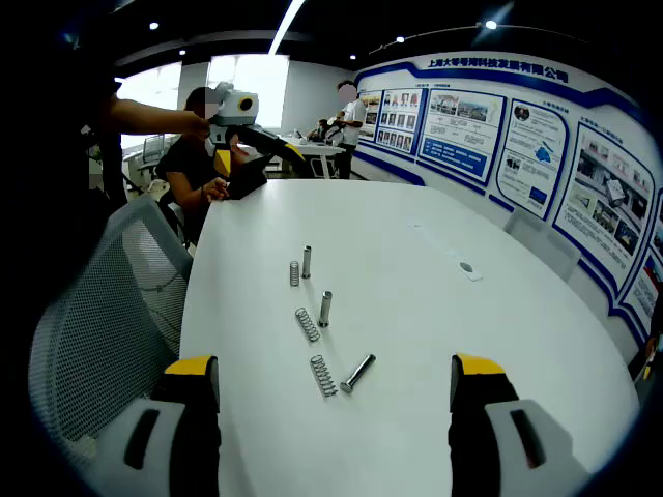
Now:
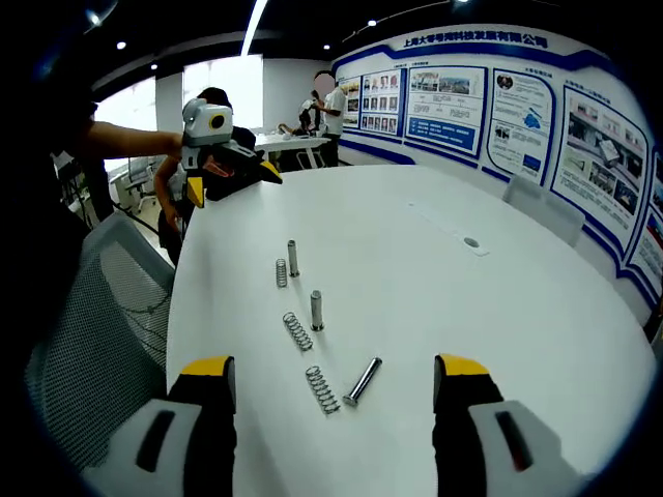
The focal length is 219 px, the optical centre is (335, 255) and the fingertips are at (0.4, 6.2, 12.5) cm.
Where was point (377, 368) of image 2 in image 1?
[371, 363]
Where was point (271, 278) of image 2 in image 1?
[285, 277]
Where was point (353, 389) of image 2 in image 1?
[349, 378]
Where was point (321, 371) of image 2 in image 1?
[324, 360]
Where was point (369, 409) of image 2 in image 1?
[361, 397]
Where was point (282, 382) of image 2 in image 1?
[289, 367]
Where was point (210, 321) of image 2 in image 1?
[226, 309]
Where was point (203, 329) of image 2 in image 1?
[218, 316]
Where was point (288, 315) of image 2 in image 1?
[300, 310]
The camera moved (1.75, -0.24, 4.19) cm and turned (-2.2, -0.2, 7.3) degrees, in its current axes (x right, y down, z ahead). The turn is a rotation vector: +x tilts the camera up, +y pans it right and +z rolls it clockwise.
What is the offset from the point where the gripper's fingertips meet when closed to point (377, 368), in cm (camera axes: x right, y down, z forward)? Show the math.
Same point in image 1: (371, 363)
Lens distortion: significant, but it mostly cancels in the depth
Without the rotation = (371, 363) rotated by (2.2, 0.2, -7.3) degrees = (384, 347)
Disparity in y = 347 - 368 = -21 px
Pixels from centre = 347 - 255 = 92 px
Depth = (focal length * move down - pixels from centre * move ahead) / disparity = (219 * (-0.24) - 92 * 4.19) / (-21) = (-52.56 - 385.48) / (-21) = -438.04 / (-21) = 20.9 cm
Right of the camera: about 4.5 cm
Down from the camera: about 12.0 cm
Offset = (right, down, depth) - fingertips = (4.5, 12.0, 20.9) - (0.4, 6.2, 12.5) = (4.1, 5.8, 8.4) cm
Between the fingers? no
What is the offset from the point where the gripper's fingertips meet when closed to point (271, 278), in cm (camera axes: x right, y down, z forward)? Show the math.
Same point in image 1: (285, 277)
Lens distortion: small
Without the rotation = (285, 277) rotated by (2.2, 0.2, -7.3) degrees = (289, 275)
Disparity in x = 289 - 271 = 18 px
Pixels from centre = 289 - 335 = -46 px
Depth = (focal length * move right - pixels from centre * move ahead) / disparity = (219 * 1.75 - (-46) * 4.19) / 18 = (383.25 - (-192.74)) / 18 = 575.99 / 18 = 32.0 cm
Right of the camera: about -9.6 cm
Down from the camera: about 3.3 cm
Offset = (right, down, depth) - fingertips = (-9.6, 3.3, 32.0) - (0.4, 6.2, 12.5) = (-10.0, -2.9, 19.5) cm
Between the fingers? no
